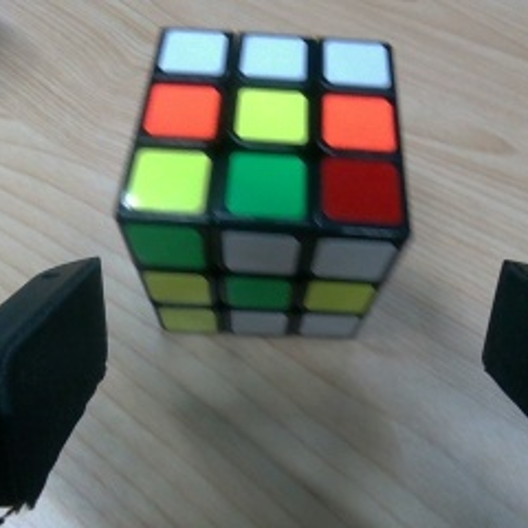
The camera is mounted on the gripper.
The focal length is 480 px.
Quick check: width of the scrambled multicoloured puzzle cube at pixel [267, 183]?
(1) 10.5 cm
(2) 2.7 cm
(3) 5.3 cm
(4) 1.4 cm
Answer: 3
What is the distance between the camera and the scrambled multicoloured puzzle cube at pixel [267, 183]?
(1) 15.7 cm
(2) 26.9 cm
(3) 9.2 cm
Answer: 3
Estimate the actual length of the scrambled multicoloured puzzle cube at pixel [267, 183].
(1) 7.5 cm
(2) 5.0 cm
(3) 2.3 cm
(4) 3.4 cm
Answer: 1
